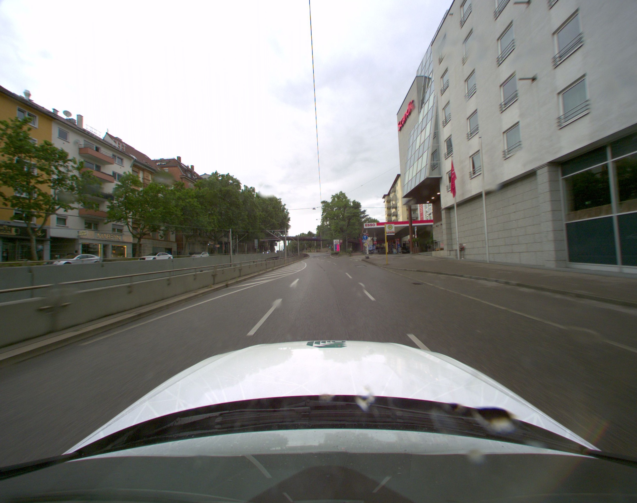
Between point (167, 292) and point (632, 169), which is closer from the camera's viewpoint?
point (167, 292)

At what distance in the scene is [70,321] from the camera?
15.4 feet

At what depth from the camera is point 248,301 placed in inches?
296

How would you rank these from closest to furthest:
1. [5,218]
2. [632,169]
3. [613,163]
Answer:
[613,163]
[632,169]
[5,218]

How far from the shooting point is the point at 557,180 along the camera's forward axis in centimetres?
1130

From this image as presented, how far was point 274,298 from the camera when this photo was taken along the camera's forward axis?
7.87m

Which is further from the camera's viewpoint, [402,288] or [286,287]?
[286,287]

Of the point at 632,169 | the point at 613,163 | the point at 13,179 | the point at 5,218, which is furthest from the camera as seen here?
the point at 5,218

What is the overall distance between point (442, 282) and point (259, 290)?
7795mm

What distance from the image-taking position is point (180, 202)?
40150 millimetres

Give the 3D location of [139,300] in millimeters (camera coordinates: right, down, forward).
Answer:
(-4981, 1352, 6482)

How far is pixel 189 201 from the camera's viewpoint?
1616 inches

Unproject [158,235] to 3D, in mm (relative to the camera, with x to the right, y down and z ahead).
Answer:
(-26546, -2367, 38535)

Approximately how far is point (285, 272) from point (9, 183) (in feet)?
85.2

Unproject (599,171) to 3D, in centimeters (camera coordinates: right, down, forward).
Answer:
(1310, -370, 1128)

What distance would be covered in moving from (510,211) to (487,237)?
2.49 metres

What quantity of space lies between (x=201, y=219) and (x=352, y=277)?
125 feet

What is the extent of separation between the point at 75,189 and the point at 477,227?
39535mm

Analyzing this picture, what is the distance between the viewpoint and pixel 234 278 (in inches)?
510

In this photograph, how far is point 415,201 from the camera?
30.6 metres

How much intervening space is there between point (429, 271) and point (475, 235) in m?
6.65

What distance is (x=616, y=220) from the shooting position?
922 centimetres
